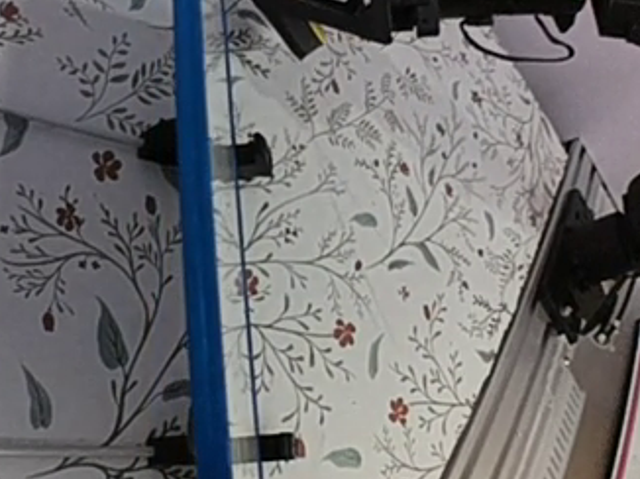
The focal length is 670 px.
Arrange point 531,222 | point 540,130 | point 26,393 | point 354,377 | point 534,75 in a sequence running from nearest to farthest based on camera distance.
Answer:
point 26,393
point 354,377
point 531,222
point 540,130
point 534,75

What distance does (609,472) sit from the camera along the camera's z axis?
23.19 inches

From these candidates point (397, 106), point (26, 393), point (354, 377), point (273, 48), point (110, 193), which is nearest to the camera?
point (26, 393)

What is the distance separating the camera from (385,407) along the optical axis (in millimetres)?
396

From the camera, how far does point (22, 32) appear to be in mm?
294

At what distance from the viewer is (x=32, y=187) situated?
0.906ft

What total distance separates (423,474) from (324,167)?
20.4cm

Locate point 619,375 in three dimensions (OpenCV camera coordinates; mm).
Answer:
(326, 150, 671)

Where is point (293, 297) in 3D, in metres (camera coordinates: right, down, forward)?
(-0.015, 0.032, 0.370)

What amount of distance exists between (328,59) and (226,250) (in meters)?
0.19

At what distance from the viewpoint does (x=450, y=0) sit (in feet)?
1.22

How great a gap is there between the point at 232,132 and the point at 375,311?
0.467ft

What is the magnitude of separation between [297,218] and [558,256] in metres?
0.34

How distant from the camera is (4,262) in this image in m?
0.26

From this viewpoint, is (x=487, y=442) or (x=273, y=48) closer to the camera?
(x=273, y=48)

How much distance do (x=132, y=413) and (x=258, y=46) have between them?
24.7 centimetres

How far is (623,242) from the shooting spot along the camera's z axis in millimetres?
593

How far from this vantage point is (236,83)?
39.2 centimetres

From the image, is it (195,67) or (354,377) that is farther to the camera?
(354,377)

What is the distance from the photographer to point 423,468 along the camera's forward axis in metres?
0.40

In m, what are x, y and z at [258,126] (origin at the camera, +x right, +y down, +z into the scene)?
(-0.036, -0.067, 0.392)

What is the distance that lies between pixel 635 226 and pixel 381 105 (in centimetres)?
27.8

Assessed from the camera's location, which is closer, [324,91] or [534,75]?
[324,91]
